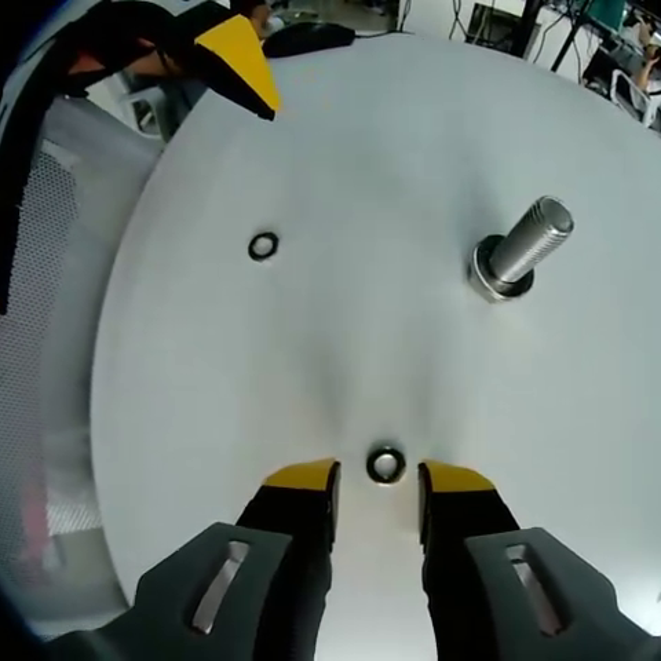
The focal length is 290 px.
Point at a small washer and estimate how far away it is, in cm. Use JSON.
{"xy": [387, 464], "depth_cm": 13.1}
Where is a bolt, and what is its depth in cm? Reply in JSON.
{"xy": [517, 249], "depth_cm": 10.9}
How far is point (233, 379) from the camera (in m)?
0.140
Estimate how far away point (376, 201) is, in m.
0.161
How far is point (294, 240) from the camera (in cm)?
15.5
